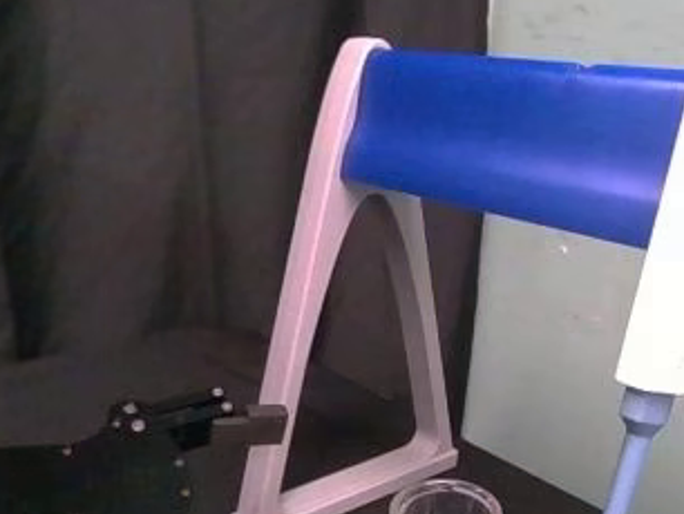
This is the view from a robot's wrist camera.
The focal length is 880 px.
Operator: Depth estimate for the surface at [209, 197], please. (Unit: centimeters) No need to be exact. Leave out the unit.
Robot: 84
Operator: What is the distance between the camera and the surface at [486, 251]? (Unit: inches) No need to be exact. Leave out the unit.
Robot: 40
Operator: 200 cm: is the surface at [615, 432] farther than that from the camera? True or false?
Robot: false
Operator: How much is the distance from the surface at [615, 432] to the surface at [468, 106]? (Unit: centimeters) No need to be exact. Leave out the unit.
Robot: 61
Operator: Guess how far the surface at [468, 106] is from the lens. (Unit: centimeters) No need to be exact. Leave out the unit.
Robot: 42
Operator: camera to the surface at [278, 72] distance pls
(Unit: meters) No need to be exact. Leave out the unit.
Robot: 0.84
